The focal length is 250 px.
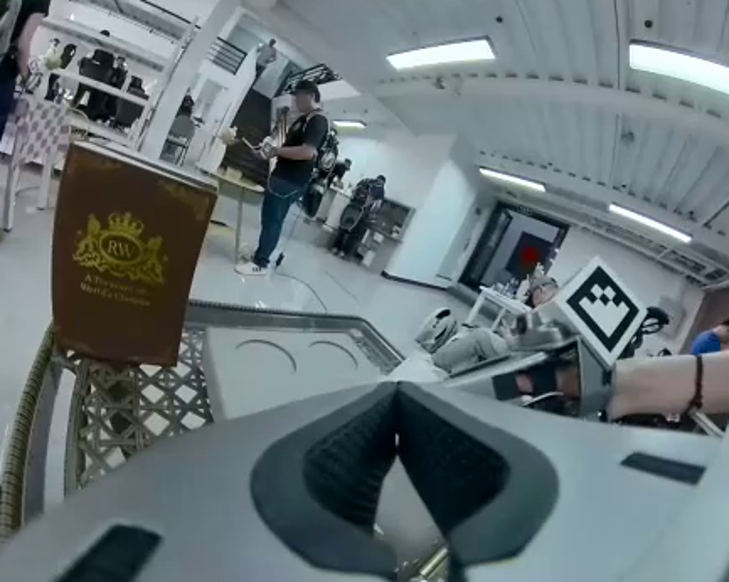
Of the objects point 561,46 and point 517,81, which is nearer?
point 561,46

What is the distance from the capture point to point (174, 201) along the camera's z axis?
20.3 cm

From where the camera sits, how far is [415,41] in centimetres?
191.7

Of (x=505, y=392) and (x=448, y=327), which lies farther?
(x=448, y=327)

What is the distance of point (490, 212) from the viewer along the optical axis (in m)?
4.61

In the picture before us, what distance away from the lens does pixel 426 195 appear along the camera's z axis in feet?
12.70

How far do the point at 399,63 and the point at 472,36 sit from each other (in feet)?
2.48

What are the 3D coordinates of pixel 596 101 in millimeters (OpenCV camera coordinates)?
(1941, -1561, 1263)

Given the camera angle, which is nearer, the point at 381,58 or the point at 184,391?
the point at 184,391

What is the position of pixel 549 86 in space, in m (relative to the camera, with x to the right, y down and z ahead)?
(1.692, -1.874, 1.533)

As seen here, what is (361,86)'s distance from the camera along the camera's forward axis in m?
3.11

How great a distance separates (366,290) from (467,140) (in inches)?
123.23

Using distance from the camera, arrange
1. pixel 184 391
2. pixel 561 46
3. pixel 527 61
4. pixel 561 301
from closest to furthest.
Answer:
pixel 561 301
pixel 184 391
pixel 561 46
pixel 527 61

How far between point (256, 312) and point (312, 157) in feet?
5.29

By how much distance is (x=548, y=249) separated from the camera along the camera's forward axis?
399.7 centimetres

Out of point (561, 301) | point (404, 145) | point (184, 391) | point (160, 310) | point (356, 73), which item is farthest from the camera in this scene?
point (404, 145)

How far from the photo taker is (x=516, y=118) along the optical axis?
2.41 meters

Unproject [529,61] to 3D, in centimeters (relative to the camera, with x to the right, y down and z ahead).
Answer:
(145.9, -206.1, 145.5)

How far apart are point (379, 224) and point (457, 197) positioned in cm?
152.5

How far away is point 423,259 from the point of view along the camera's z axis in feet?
15.00

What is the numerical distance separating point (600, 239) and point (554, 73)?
344.1 cm

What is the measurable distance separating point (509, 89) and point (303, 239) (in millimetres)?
3542

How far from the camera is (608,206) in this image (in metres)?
2.77
